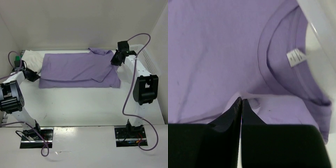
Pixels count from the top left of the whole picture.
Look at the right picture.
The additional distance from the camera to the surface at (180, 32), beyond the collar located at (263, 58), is 4.9cm.
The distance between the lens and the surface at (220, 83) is 31.1cm.
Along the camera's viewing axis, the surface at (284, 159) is 2.9cm out.
